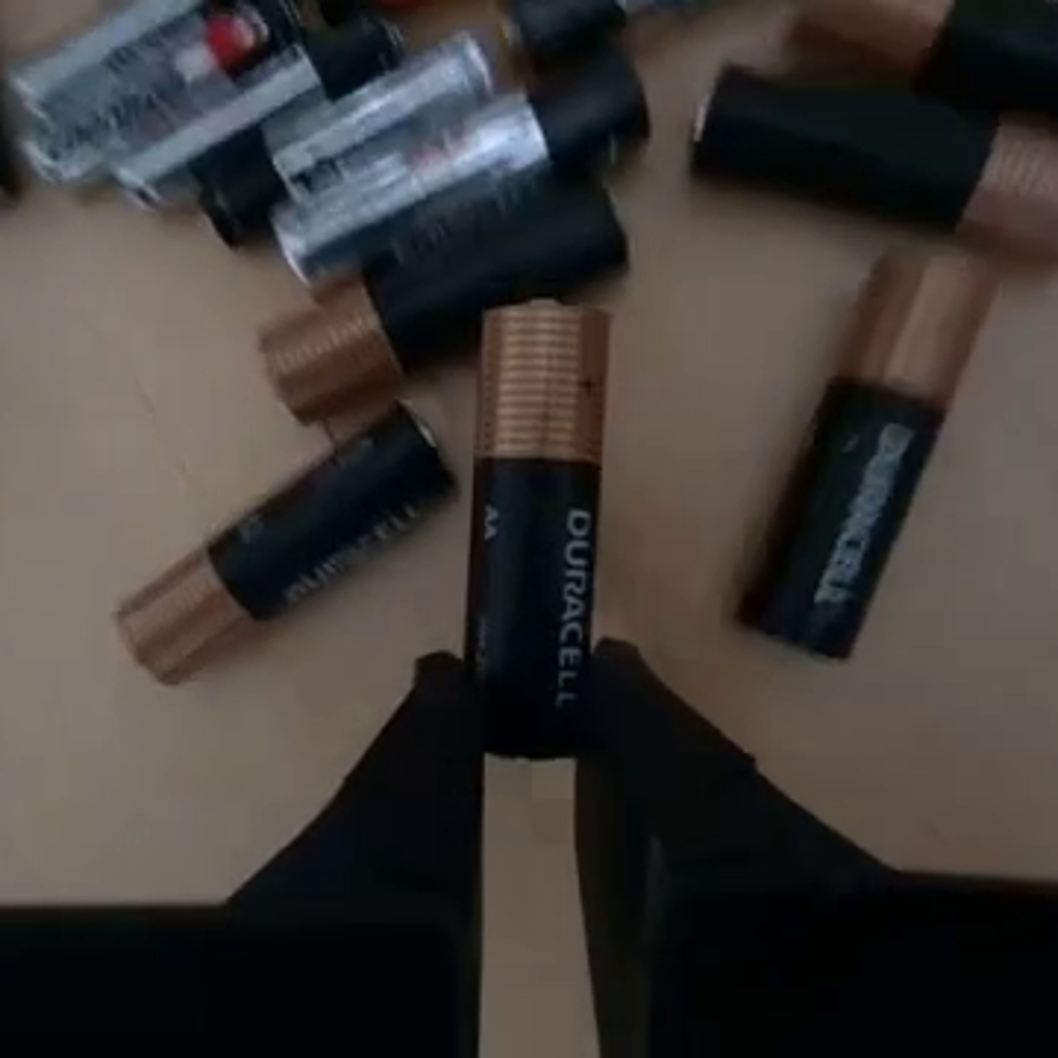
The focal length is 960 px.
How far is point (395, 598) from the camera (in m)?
0.131
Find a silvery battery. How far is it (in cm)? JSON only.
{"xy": [439, 174], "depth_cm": 12.4}
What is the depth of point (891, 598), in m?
0.119
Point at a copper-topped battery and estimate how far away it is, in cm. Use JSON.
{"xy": [1041, 57], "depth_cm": 10.9}
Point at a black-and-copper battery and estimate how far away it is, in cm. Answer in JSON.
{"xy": [930, 295], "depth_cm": 11.0}
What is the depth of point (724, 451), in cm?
12.4
